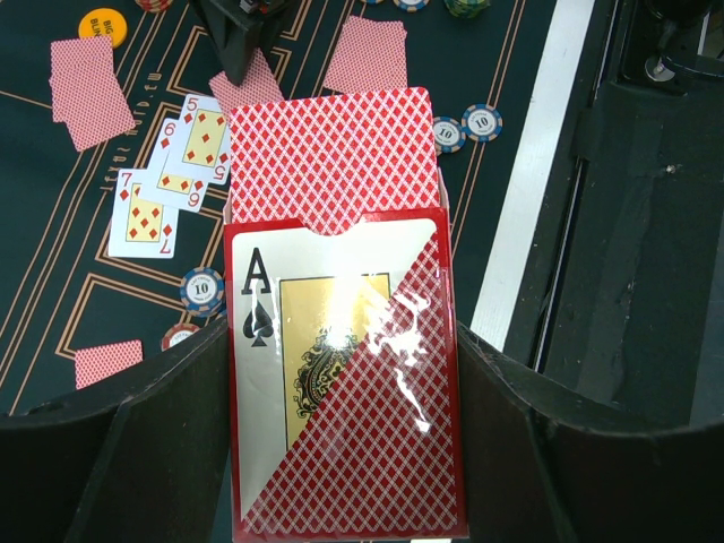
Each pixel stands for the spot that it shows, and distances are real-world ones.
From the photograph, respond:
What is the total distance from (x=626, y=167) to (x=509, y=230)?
0.439 ft

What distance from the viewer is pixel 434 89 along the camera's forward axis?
445 mm

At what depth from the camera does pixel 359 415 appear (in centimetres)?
12.2

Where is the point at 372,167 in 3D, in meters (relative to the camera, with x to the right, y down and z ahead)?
(0.004, -0.032, 0.132)

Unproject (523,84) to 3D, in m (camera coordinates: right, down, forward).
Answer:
(0.165, -0.194, 0.445)

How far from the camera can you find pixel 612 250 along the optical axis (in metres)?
0.416

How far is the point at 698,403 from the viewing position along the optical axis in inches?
15.44

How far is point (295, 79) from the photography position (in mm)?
448

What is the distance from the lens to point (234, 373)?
0.125m

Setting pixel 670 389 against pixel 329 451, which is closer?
pixel 329 451

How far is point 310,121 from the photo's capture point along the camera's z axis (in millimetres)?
136

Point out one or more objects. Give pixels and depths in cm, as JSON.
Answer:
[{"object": "red card box", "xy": [338, 397], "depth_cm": 12.3}, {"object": "orange disc", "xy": [100, 23], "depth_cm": 45.8}]

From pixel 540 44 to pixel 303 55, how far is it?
243 millimetres

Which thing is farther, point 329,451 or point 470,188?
point 470,188

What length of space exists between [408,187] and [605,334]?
1.157 feet

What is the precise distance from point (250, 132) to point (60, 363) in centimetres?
37.5

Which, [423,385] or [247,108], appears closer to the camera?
[423,385]

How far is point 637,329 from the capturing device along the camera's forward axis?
1.321 ft
